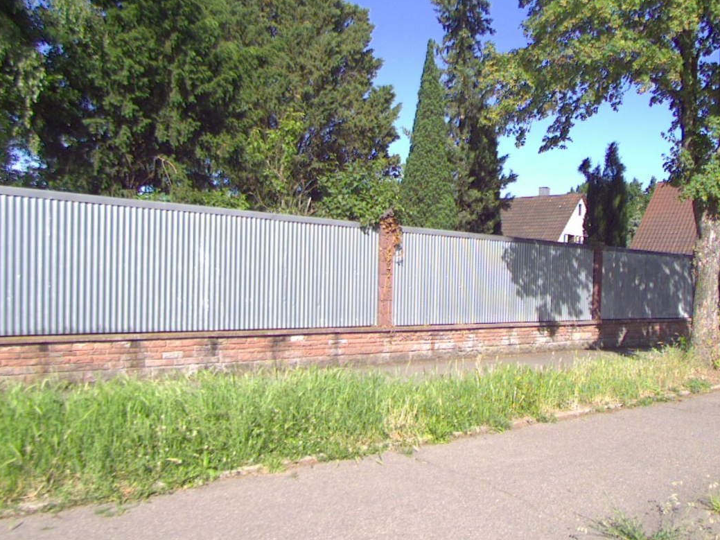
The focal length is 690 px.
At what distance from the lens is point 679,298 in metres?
17.2

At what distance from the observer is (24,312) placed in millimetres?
7676

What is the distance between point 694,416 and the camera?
24.2ft

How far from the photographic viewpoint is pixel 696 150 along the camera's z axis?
1080cm

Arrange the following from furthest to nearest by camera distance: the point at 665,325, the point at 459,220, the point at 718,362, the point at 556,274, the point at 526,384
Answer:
the point at 665,325 > the point at 556,274 > the point at 459,220 > the point at 718,362 > the point at 526,384

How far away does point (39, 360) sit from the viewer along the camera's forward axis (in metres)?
7.72

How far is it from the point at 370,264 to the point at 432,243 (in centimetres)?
123

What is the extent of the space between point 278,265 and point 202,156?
253cm

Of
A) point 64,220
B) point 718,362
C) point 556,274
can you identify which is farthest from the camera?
point 556,274

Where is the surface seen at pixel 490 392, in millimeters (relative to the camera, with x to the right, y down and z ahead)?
(1409, 1261, 7330)

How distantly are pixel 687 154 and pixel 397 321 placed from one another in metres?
5.15

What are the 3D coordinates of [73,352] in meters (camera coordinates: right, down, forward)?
(-3.30, 0.92, 7.97)

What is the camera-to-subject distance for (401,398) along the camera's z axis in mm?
6616

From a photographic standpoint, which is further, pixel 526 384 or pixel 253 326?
pixel 253 326

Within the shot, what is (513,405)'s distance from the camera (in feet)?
23.3

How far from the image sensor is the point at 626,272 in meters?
15.6

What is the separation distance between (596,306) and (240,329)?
880 cm

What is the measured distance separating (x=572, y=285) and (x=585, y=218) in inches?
118

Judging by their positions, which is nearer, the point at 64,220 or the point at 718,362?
the point at 64,220

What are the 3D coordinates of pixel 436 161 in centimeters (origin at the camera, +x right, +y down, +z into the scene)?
(141, -189, 1255)

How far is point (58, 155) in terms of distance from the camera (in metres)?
11.3

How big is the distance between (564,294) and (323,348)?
6.21 meters

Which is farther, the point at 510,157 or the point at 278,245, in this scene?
the point at 510,157
